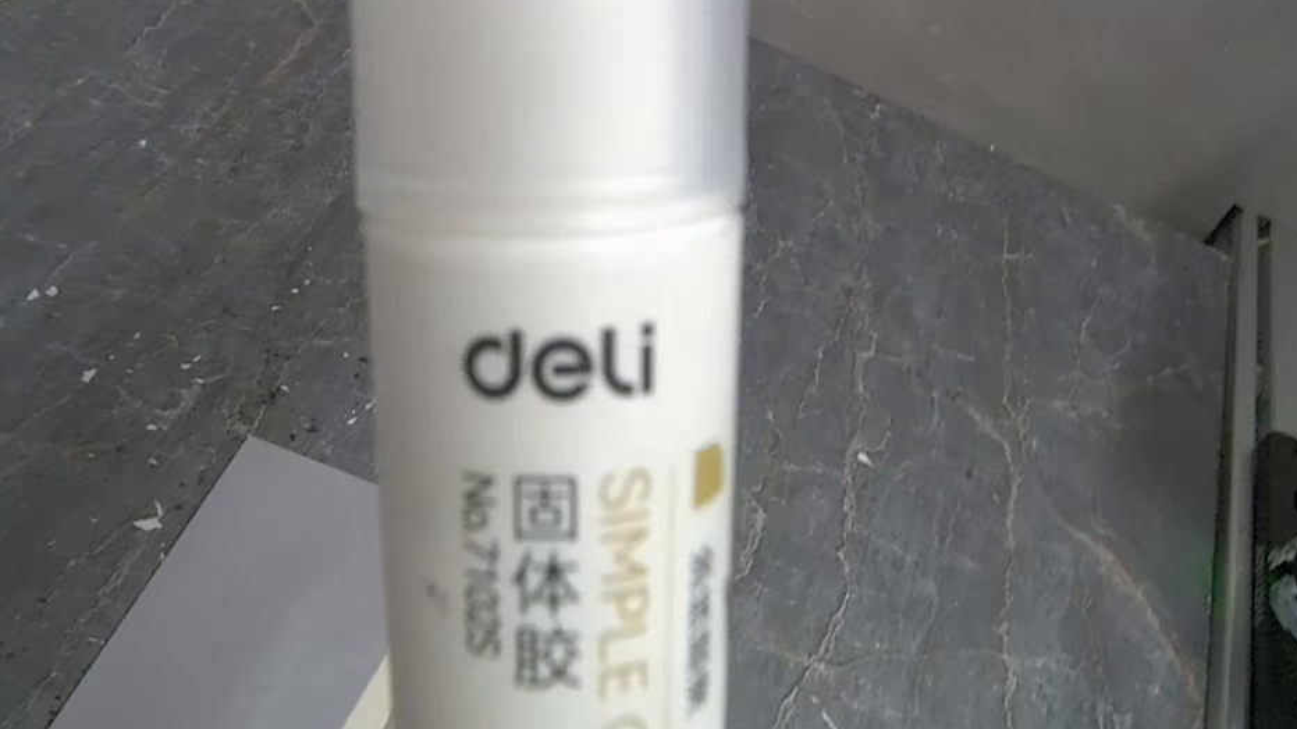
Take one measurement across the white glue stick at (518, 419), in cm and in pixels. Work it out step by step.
Actual size ≈ 2.3 cm
Opposite edges: (376, 419), (735, 419)
Size in the image = 735 − 376 = 359 px
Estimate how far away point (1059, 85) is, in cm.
65.3
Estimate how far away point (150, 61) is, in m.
0.55
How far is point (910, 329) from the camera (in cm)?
49.3
